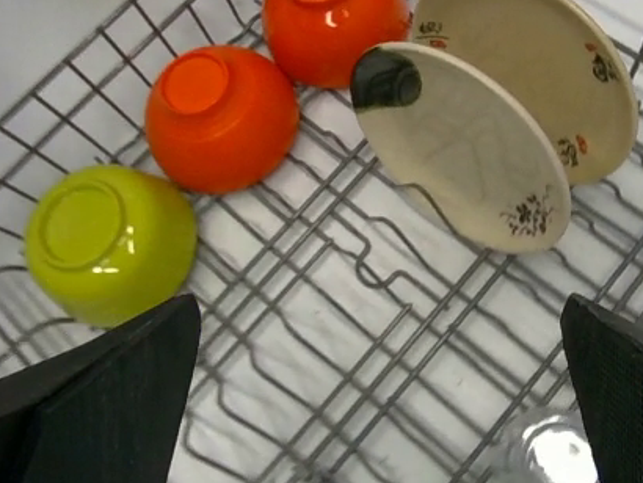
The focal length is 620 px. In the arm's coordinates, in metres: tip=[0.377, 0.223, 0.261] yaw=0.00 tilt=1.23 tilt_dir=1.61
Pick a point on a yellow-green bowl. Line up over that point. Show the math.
Yellow-green bowl: at (112, 234)
Where the gripper would land: (426, 385)
Offset right in the picture ≈ -0.190 m
Offset up in the picture ≈ 0.087 m
Picture right, in the arm's axes = (cos(yaw), sin(yaw)) = (cos(0.00), sin(0.00)) = (1.000, 0.000)
Picture up, in the arm's axes = (-sin(yaw), cos(yaw)) = (0.000, 1.000)
Move = offset right × picture right + offset up × picture up = -0.190 × (1.000, 0.000) + 0.087 × (0.000, 1.000) = (-0.190, 0.087) m
New position = tip + move = (0.377, 0.223) + (-0.190, 0.087) = (0.187, 0.310) m
Distance to move = √((-0.190)² + 0.087²) = 0.209 m
Lined up before the move (within 0.02 m)? 0.209 ≥ 0.02, so no
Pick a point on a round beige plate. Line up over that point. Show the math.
Round beige plate: at (443, 127)
Where the gripper would land: (426, 385)
Offset right in the picture ≈ 0.016 m
Offset up in the picture ≈ 0.139 m
Picture right, in the arm's axes = (cos(yaw), sin(yaw)) = (cos(0.00), sin(0.00)) = (1.000, 0.000)
Picture up, in the arm's axes = (-sin(yaw), cos(yaw)) = (0.000, 1.000)
Move = offset right × picture right + offset up × picture up = 0.016 × (1.000, 0.000) + 0.139 × (0.000, 1.000) = (0.016, 0.139) m
New position = tip + move = (0.377, 0.223) + (0.016, 0.139) = (0.393, 0.362) m
Distance to move = √(0.016² + 0.139²) = 0.140 m
Lined up before the move (within 0.02 m)? 0.140 ≥ 0.02, so no
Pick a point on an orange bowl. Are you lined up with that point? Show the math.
Orange bowl: at (334, 2)
Where the gripper would land: (426, 385)
Offset right in the picture ≈ -0.052 m
Offset up in the picture ≈ 0.241 m
Picture right, in the arm's axes = (cos(yaw), sin(yaw)) = (cos(0.00), sin(0.00)) = (1.000, 0.000)
Picture up, in the arm's axes = (-sin(yaw), cos(yaw)) = (0.000, 1.000)
Move = offset right × picture right + offset up × picture up = -0.052 × (1.000, 0.000) + 0.241 × (0.000, 1.000) = (-0.052, 0.241) m
New position = tip + move = (0.377, 0.223) + (-0.052, 0.241) = (0.325, 0.464) m
Distance to move = √((-0.052)² + 0.241²) = 0.247 m
Lined up (within 0.02 m)? 0.247 ≥ 0.02, so no
